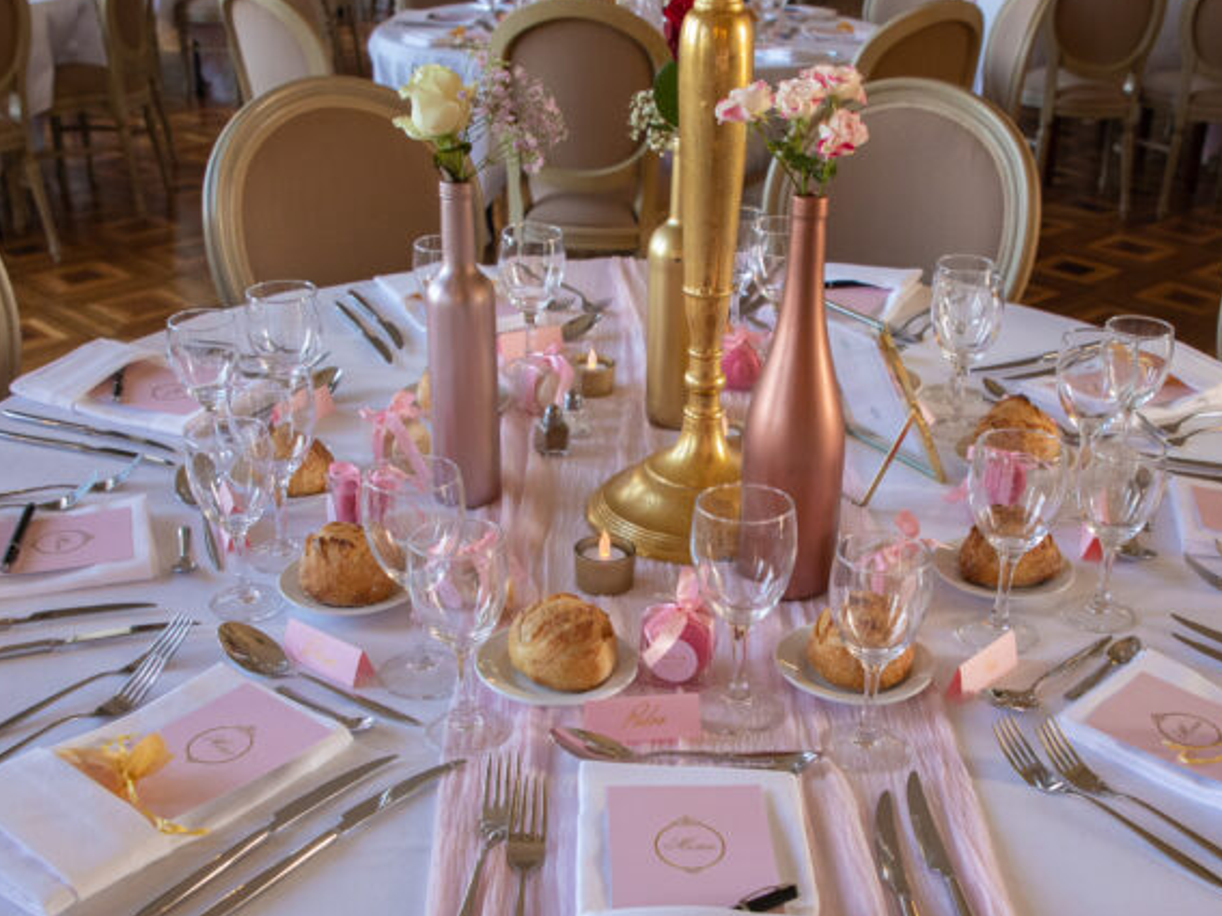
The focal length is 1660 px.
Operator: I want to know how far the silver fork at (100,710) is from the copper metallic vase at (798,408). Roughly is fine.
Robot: about 45cm
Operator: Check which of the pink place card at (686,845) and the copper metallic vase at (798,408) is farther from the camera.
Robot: the copper metallic vase
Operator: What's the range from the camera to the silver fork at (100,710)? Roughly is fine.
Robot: about 95cm
